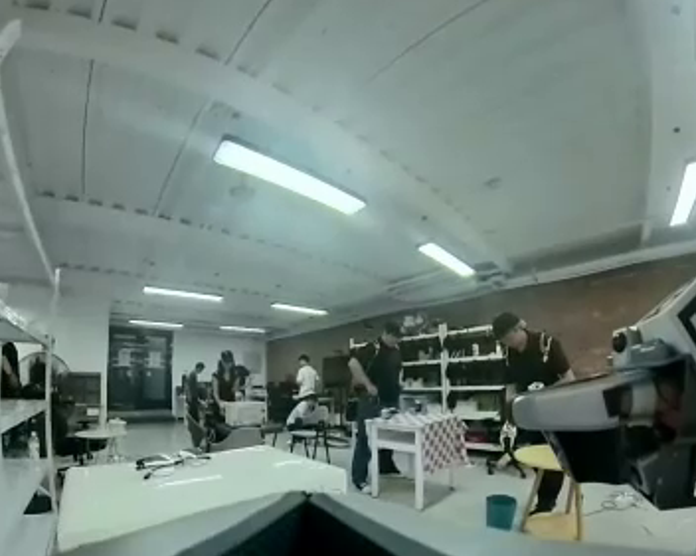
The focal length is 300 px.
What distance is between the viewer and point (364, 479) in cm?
275.4

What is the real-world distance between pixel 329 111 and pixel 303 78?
1.044ft

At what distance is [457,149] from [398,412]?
8.236 ft

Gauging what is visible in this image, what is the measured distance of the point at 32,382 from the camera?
5.581 feet

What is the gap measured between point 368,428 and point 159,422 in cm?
399.3

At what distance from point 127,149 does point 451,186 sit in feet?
9.20

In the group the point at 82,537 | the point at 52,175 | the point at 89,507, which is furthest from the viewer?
the point at 52,175

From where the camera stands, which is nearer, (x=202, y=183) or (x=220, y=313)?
(x=202, y=183)

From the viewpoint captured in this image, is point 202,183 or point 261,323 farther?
point 261,323

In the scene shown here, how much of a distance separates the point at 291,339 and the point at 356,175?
11.556 feet

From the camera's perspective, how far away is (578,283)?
3918 millimetres

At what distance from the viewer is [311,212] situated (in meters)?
3.18

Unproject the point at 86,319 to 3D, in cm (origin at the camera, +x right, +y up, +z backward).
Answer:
(-444.5, -50.5, -392.3)

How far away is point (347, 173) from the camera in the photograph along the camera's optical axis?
2.61 m

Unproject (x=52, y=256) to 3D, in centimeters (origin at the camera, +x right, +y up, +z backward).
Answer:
(-408.4, 54.5, -306.9)

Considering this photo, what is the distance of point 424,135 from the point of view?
7.361ft

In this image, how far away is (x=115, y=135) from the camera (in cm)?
178.1

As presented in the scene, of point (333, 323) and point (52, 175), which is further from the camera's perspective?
point (333, 323)

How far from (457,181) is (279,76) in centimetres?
179.3

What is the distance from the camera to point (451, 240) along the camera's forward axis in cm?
382.1

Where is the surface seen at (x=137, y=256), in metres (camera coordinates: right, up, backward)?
(-2.879, 0.421, -3.579)

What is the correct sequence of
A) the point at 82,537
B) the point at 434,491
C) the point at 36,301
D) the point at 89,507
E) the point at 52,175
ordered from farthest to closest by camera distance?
the point at 36,301 > the point at 434,491 > the point at 52,175 > the point at 89,507 > the point at 82,537

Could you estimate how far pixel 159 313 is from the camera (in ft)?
14.99
